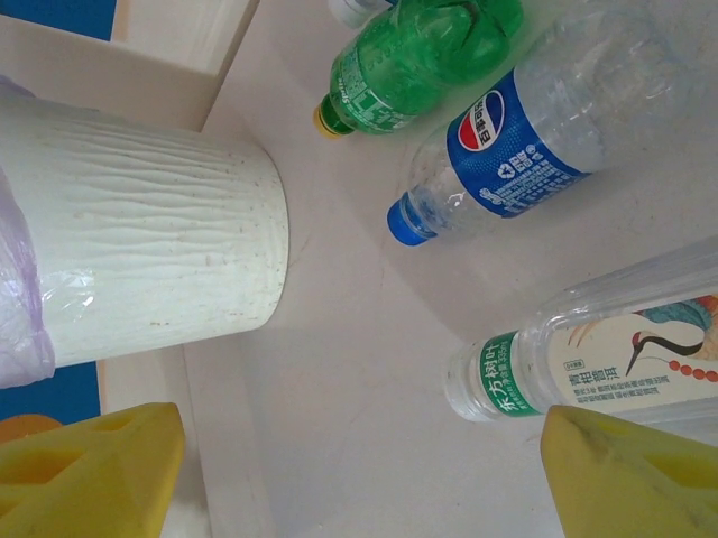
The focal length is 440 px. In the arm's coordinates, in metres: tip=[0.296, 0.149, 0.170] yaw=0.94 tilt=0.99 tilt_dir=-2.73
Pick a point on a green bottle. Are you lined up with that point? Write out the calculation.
Green bottle: at (415, 56)
Going straight down, the gripper lands at: (588, 361)
Offset right in the picture: about -0.089 m
Offset up in the picture: about 0.138 m
Picture right, in the arm's axes = (cos(yaw), sin(yaw)) = (cos(0.94), sin(0.94)) = (0.590, 0.808)
Picture up, in the arm's axes = (-sin(yaw), cos(yaw)) = (-0.808, 0.590)
Move = offset right * picture right + offset up * picture up = -0.089 * (0.590, 0.808) + 0.138 * (-0.808, 0.590) = (-0.164, 0.010) m
Target = tip + move = (0.296, 0.149) + (-0.164, 0.010) = (0.132, 0.159) m
Length of the move = sqrt((-0.164)^2 + 0.010^2) = 0.164 m
Lined up (within 0.02 m)? 0.164 >= 0.02, so no
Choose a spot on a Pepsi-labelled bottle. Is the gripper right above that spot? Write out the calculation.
Pepsi-labelled bottle: at (522, 140)
Going straight down, the gripper lands at: (588, 361)
Offset right in the picture: about -0.029 m
Offset up in the picture: about 0.083 m
Picture right, in the arm's axes = (cos(yaw), sin(yaw)) = (cos(0.94), sin(0.94)) = (0.590, 0.808)
Picture up, in the arm's axes = (-sin(yaw), cos(yaw)) = (-0.808, 0.590)
Move = offset right * picture right + offset up * picture up = -0.029 * (0.590, 0.808) + 0.083 * (-0.808, 0.590) = (-0.084, 0.026) m
Target = tip + move = (0.296, 0.149) + (-0.084, 0.026) = (0.212, 0.175) m
Length of the move = sqrt((-0.084)^2 + 0.026^2) = 0.088 m
Lined up (within 0.02 m)? 0.088 >= 0.02, so no
